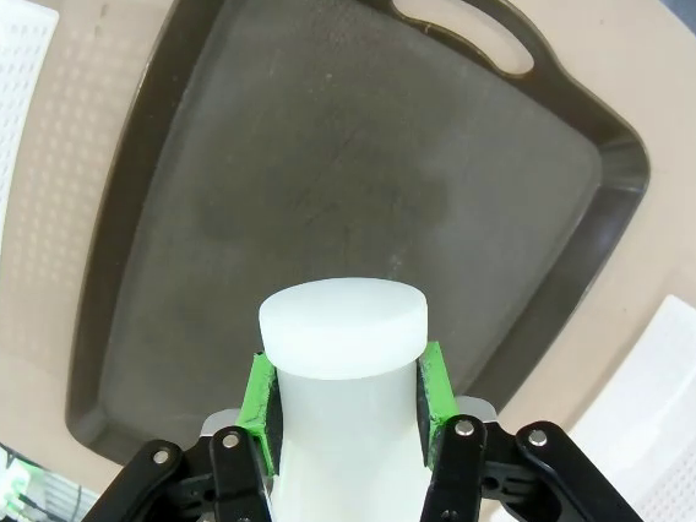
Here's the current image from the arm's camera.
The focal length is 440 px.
The distance from the camera to the tray at (317, 179) is 25 cm.
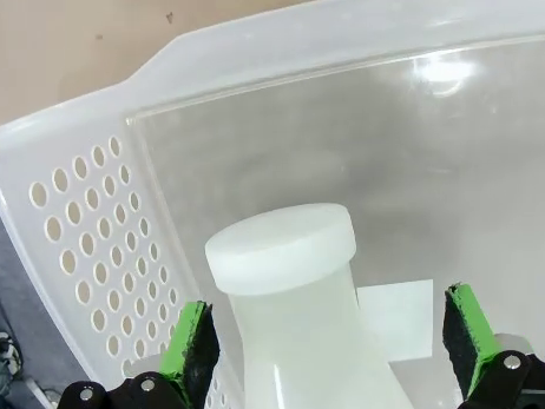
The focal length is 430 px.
The distance from the camera to the flask at (288, 254) is 13 cm.
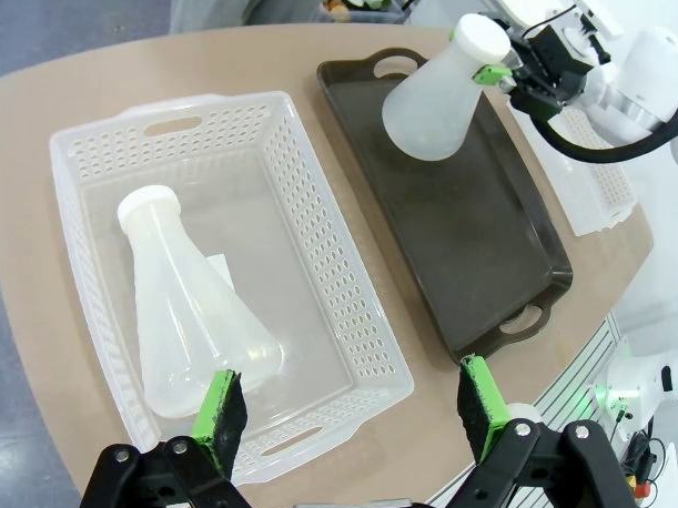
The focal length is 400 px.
The distance from the camera to the held flask at (433, 95) is 38 cm.
